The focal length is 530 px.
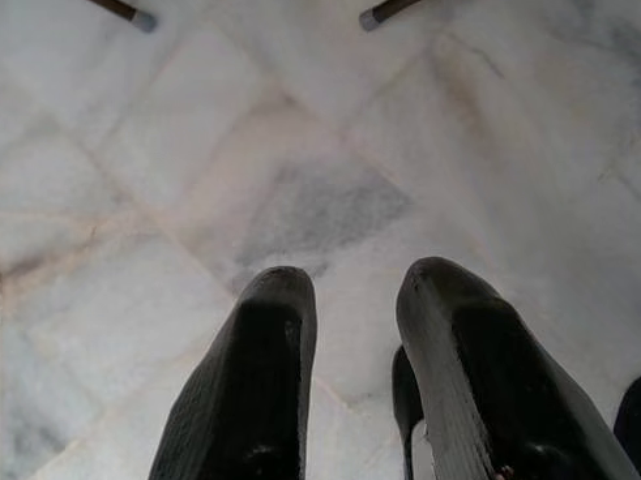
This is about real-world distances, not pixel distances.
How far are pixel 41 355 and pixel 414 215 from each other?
1.788 ft

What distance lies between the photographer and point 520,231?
667mm

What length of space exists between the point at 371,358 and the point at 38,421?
46.2 cm

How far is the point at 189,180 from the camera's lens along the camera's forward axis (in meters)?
0.737

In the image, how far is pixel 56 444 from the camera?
0.709 meters

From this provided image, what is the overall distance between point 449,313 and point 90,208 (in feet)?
2.517

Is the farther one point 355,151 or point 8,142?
point 8,142

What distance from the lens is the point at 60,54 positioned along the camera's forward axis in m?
0.826

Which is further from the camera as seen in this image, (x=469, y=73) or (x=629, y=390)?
(x=469, y=73)

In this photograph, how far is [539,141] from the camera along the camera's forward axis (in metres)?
0.681

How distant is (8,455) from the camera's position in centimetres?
71.6

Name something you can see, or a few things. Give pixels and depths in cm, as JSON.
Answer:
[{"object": "floor", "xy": [289, 129], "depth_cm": 72.6}]

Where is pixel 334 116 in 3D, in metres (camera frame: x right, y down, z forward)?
(0.020, -0.167, 0.721)

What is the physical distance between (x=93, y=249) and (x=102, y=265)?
1.08 inches

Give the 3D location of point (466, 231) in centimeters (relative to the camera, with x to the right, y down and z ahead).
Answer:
(18.6, -1.1, 67.5)

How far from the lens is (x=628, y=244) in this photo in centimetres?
64.8

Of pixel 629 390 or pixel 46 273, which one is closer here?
pixel 629 390

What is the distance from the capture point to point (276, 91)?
29.08 inches
